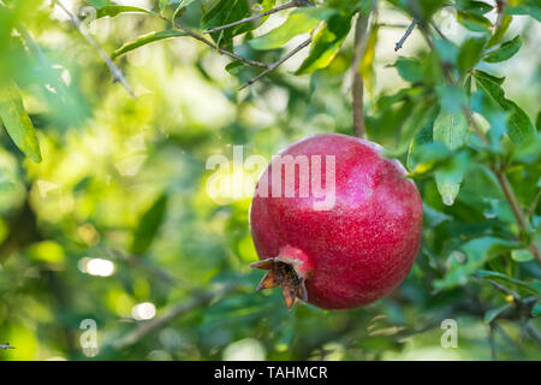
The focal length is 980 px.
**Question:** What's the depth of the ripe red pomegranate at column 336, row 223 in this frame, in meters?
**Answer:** 0.482 meters.

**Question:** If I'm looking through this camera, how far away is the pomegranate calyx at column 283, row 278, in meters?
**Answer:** 0.516 meters.

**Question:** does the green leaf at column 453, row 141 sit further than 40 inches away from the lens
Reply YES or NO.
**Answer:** NO.

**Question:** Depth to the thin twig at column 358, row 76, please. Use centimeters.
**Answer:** 54.7 centimeters.

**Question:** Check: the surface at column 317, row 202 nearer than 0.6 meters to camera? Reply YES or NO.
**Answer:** YES.

